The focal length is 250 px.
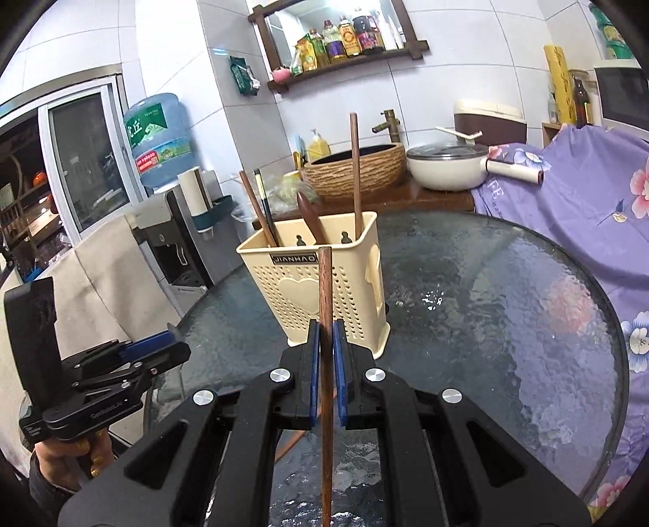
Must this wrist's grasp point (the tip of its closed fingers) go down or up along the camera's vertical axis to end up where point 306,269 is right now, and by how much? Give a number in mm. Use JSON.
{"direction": "up", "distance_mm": 29}

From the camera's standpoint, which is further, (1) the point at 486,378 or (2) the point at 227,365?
(2) the point at 227,365

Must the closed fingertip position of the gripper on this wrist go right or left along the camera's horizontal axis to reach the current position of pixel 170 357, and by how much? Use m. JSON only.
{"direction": "left", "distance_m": 0.120}

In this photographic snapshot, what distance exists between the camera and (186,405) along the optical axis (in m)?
0.058

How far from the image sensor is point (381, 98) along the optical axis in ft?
3.029

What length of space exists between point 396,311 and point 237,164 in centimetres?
85.0

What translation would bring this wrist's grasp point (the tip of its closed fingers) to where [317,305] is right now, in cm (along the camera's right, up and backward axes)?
(-0.8, -0.9, -12.6)

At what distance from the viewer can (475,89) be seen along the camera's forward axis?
0.738m

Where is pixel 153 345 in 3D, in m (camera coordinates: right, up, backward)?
(-0.156, -0.077, -0.180)

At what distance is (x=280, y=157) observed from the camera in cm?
113.5

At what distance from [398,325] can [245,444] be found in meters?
0.291

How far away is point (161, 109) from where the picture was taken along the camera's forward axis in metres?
0.678

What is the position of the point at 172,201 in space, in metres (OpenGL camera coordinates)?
(-0.549, 0.216, -0.763)

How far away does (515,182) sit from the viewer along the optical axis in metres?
0.518

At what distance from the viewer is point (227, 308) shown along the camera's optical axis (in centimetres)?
46.1

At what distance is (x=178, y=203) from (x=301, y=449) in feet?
2.882

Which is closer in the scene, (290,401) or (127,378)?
(290,401)

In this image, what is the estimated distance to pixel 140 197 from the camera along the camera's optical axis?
94.1cm

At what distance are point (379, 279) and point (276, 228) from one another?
14.2cm

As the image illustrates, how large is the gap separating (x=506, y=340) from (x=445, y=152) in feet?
1.978

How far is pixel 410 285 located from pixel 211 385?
33.5 centimetres

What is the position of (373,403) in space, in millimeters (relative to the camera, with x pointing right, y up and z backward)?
(16, -45, -70)

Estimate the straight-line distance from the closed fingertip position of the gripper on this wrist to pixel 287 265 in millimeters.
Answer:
120

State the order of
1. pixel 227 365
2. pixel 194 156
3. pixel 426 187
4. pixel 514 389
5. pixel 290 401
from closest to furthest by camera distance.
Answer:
pixel 290 401 < pixel 514 389 < pixel 227 365 < pixel 426 187 < pixel 194 156

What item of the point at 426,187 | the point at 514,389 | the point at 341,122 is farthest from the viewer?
the point at 341,122

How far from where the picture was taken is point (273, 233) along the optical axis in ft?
1.001

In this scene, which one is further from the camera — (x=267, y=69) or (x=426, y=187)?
(x=267, y=69)
